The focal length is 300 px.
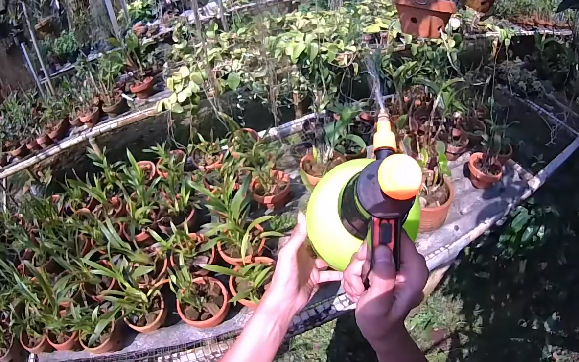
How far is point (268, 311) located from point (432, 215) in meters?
0.670

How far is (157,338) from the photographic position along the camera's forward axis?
0.723 m

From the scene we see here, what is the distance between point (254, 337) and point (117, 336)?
0.564 m

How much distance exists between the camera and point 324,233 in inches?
12.96

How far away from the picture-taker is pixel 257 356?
1.228 feet

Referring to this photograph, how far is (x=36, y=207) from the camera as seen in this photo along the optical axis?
3.098ft

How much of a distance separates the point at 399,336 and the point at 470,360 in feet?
4.530

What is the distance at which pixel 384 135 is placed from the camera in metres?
0.258

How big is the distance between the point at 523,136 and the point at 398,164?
1.788 meters

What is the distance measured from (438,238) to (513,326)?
95.9 cm

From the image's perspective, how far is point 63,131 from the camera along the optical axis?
1.486 m

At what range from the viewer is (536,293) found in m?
1.191

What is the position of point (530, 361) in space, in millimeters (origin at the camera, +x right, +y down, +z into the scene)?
(1224, 927, 941)

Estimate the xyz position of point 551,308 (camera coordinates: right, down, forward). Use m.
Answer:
(1.448, 0.717, 1.072)

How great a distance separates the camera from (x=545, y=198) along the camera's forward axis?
114.7 centimetres

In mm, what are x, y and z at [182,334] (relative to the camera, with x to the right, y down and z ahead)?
(-301, 437, 736)

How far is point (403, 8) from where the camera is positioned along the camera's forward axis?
0.615m
